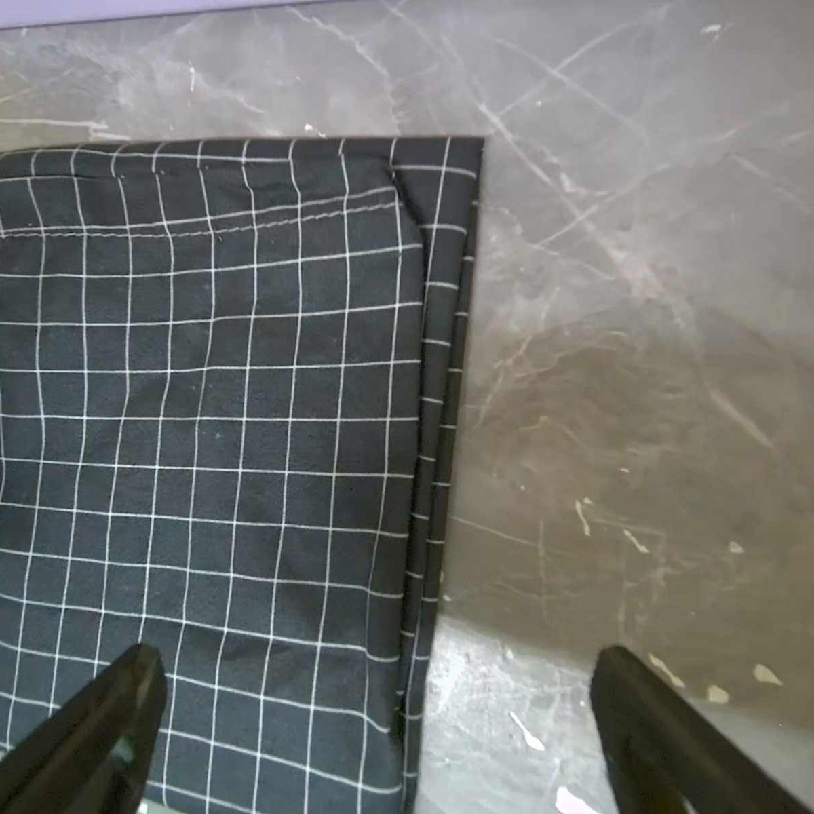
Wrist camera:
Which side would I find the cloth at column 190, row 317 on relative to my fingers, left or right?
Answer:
Left
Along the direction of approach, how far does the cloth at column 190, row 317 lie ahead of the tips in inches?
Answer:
Roughly 3.8 inches
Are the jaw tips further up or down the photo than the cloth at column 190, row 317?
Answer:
Down
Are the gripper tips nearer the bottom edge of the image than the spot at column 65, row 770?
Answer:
No
